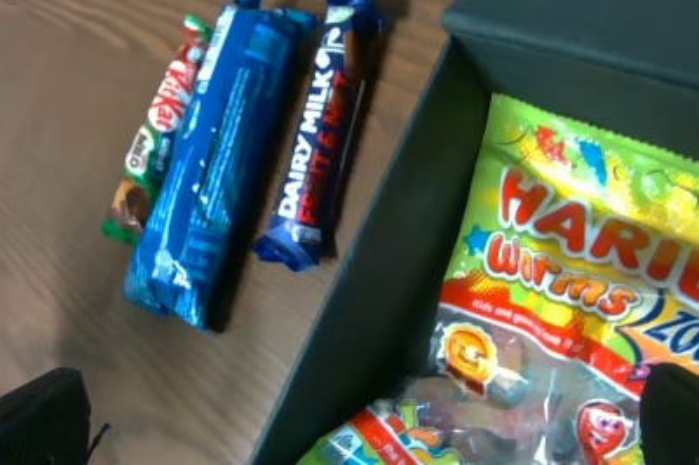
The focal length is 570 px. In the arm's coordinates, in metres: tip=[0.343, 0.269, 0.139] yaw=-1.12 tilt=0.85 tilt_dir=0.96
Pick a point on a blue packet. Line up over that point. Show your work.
Blue packet: pixel (258, 33)
Spot straight below the gripper: (525, 392)
Offset right in the picture: about -0.116 m
Offset up in the picture: about 0.169 m
Picture right, in the arm's axes = (cos(yaw), sin(yaw)) = (cos(-1.12), sin(-1.12)) = (0.436, -0.900)
Picture up, in the arm's axes = (-sin(yaw), cos(yaw)) = (0.900, 0.436)
Move = offset right * picture right + offset up * picture up = -0.116 * (0.436, -0.900) + 0.169 * (0.900, 0.436) = (0.102, 0.178) m
Target = tip + move = (0.343, 0.269) + (0.102, 0.178) = (0.445, 0.447) m
Length of the move = sqrt(0.102^2 + 0.178^2) = 0.205 m
Lined up before the move (within 0.02 m)? 0.205 >= 0.02, so no
